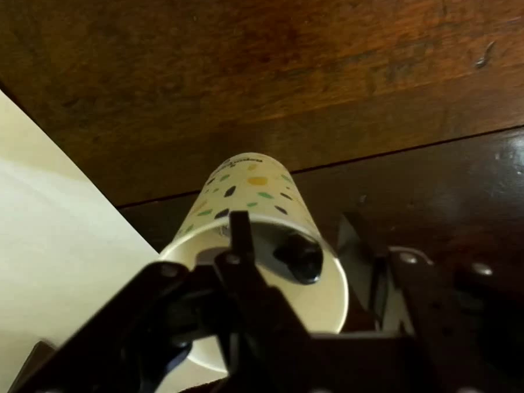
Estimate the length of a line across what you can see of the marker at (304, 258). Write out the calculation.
Physical size ≈ 2.0 cm
Edge pixels: (286, 239), (320, 275)
Apparent size = √((320 - 286)² + (275 - 239)²) = 50 px
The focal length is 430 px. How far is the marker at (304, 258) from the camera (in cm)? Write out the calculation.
Distance = focal length × physical size / apparent size = 430 × 2.0 / 50 = 17.2 cm
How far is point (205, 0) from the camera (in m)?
0.237
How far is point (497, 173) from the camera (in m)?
0.273
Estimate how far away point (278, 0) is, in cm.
23.4
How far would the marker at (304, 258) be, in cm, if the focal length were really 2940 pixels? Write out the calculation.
Distance = focal length × physical size / apparent size = 2940 × 2.0 / 50 = 117.6 cm
